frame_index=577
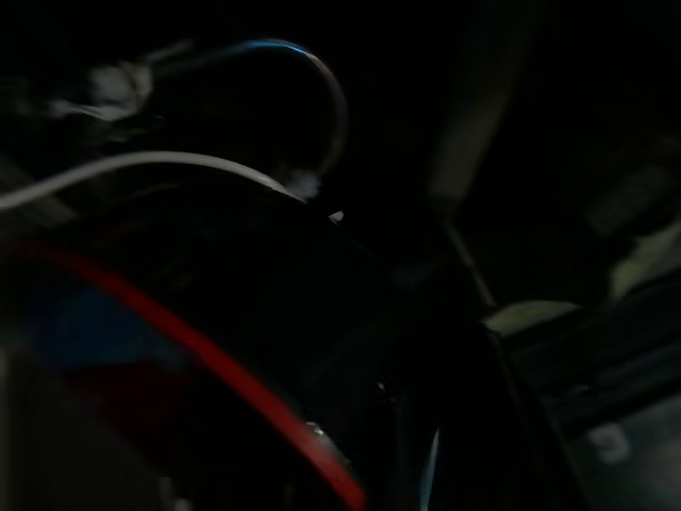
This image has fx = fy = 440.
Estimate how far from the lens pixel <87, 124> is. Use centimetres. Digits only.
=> 37.5
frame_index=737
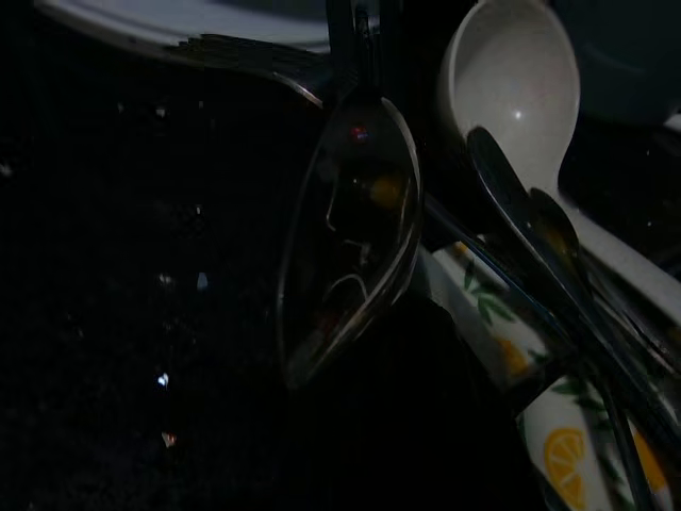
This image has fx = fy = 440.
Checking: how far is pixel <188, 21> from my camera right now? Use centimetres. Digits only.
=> 21.4
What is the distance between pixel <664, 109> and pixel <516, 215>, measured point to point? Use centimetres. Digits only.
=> 20.0
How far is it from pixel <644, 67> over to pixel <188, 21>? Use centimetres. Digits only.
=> 24.1
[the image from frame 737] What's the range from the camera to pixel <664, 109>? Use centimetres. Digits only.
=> 24.7
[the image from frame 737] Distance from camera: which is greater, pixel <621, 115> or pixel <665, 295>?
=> pixel <621, 115>
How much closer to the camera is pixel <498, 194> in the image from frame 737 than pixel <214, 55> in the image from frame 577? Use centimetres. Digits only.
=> 27.8
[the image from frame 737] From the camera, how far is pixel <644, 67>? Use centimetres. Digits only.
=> 23.2
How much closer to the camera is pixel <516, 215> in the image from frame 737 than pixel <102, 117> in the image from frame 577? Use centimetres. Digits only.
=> 25.6
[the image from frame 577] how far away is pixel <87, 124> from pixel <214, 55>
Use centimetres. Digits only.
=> 12.8
